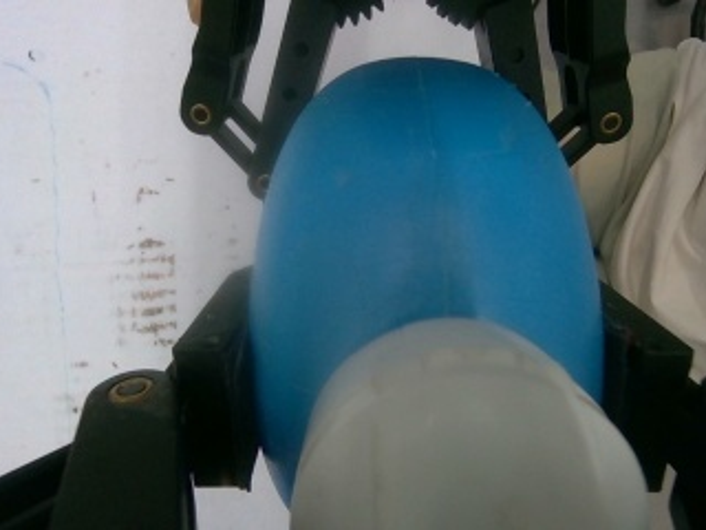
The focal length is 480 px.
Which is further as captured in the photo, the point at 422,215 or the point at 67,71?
the point at 67,71

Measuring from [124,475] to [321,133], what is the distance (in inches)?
2.25

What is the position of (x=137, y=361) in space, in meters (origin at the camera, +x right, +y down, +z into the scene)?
(-0.147, 0.066, 0.327)

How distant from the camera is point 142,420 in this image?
6.5cm

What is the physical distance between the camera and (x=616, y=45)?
103mm

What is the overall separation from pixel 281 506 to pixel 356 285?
314mm

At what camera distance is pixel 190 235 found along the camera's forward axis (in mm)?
322

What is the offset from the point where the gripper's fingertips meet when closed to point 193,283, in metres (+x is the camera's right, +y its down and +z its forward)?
(-0.120, 0.006, 0.211)

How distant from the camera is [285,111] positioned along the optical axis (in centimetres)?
12.1

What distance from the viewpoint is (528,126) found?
8.1 cm

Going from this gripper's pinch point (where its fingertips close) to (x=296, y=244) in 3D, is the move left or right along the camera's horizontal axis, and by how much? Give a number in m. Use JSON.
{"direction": "left", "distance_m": 0.021}

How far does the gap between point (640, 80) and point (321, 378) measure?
0.468 meters

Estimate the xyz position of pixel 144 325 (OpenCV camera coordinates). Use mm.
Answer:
(-141, 41, 325)

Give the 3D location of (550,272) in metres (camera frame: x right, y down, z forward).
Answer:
(0.032, 0.001, 0.076)

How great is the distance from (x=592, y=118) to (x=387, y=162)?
66 millimetres

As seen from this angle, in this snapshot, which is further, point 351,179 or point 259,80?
point 259,80

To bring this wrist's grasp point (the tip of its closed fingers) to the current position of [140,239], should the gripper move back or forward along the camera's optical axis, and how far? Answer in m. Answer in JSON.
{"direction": "forward", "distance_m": 0.210}

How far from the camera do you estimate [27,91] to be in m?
0.316

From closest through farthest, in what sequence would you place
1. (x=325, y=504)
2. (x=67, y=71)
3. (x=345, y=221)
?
(x=325, y=504)
(x=345, y=221)
(x=67, y=71)

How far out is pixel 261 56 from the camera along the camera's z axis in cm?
31.4

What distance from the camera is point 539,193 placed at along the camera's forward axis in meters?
0.078

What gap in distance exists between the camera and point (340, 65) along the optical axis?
12.37 inches

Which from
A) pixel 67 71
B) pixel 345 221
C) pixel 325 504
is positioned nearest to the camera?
pixel 325 504

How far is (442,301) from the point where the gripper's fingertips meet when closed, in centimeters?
4.3

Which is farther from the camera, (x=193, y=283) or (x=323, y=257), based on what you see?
(x=193, y=283)

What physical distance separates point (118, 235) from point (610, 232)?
0.420 metres
